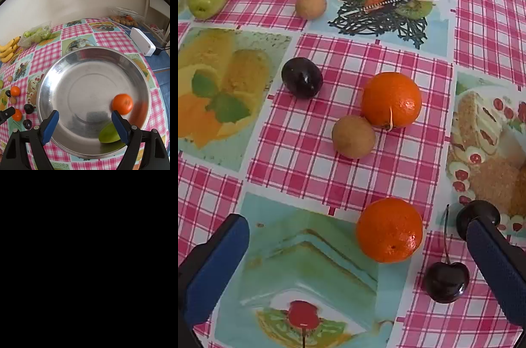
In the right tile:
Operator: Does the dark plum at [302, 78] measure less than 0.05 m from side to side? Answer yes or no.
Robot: Yes
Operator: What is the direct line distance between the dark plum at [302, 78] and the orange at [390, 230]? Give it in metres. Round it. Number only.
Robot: 0.10
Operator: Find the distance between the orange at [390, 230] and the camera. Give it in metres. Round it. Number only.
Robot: 0.12
